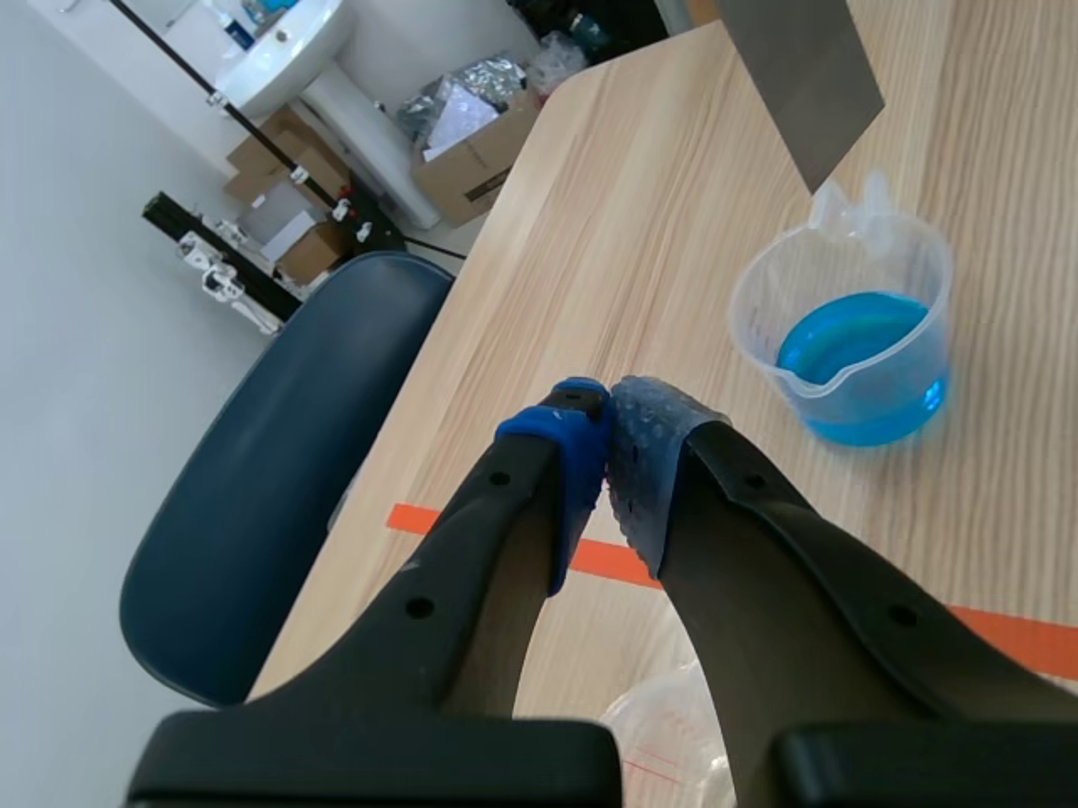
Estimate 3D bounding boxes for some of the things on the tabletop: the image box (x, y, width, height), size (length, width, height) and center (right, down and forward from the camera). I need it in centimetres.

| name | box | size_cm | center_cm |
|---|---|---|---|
| clear plastic measuring cup | [729, 172, 224, 274] | [10.5, 9.1, 8.9] | [15.3, -3.3, 32.3] |

